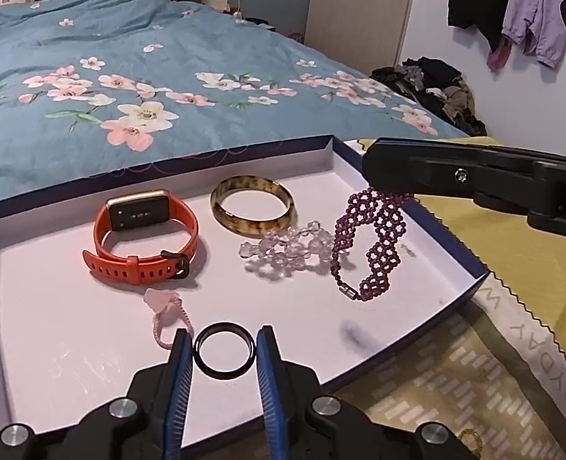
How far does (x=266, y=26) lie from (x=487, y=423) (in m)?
2.478

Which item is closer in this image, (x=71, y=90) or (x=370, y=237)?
(x=370, y=237)

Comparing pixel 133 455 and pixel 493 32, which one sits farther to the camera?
pixel 493 32

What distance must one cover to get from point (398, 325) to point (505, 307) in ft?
0.365

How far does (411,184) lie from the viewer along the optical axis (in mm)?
133

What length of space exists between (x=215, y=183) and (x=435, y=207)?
0.208 m

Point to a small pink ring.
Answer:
(167, 309)

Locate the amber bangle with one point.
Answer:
(252, 206)

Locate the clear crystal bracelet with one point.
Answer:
(286, 247)

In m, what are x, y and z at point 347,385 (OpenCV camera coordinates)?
(0.036, 0.081, 0.178)

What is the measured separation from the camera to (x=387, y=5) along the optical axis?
178.5 centimetres

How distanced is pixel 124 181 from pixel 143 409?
198mm

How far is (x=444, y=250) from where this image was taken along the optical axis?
254 mm

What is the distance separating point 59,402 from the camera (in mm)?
133

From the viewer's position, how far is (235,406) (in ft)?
0.512

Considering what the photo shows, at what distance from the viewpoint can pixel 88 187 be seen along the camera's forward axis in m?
0.222

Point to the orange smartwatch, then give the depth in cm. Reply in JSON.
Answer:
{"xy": [142, 244], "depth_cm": 22.2}

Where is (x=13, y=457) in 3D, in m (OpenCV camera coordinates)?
(-0.052, 0.046, 0.046)

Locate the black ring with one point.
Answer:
(223, 350)

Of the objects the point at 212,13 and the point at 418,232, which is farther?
the point at 212,13

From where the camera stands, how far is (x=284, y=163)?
310 mm

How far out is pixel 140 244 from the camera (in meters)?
0.221

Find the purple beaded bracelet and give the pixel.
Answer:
(371, 244)
